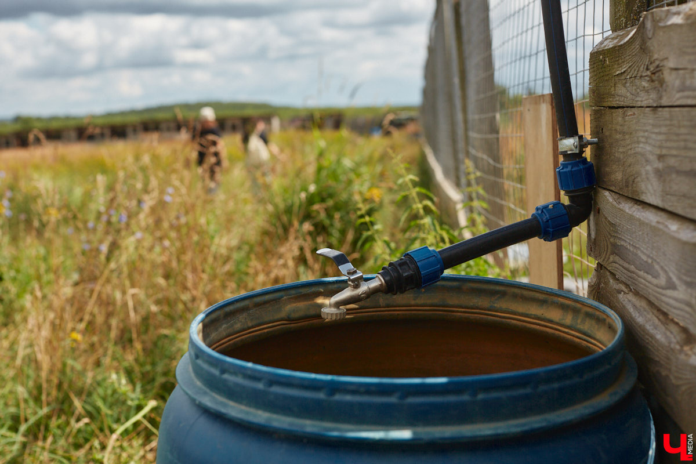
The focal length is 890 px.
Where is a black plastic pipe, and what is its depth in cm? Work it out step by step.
Pixel: (490, 242)
Edge pixels: (442, 258), (540, 224)
Size in the image = √((540 - 442)² + (258 - 224)²) = 104 px
Physical size ≈ 13.5 cm
Depth = focal length × physical size / size in the image = 890 × 13.5 / 104 = 115.5 cm
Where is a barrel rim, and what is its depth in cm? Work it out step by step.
Pixel: (406, 394)
Edge pixels: (187, 390), (632, 387)
Size in the image = √((632 - 187)² + (390 - 387)²) = 445 px
Physical size ≈ 45.2 cm
Depth = focal length × physical size / size in the image = 890 × 45.2 / 445 = 90.4 cm
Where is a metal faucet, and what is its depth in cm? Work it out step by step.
Pixel: (352, 288)
Edge pixels: (344, 316), (347, 257)
Size in the image = √((347 - 344)² + (316 - 257)²) = 59 px
Physical size ≈ 7.6 cm
Depth = focal length × physical size / size in the image = 890 × 7.6 / 59 = 114.6 cm
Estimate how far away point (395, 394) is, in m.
0.89
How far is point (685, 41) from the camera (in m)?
0.96
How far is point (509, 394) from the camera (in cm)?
89.5
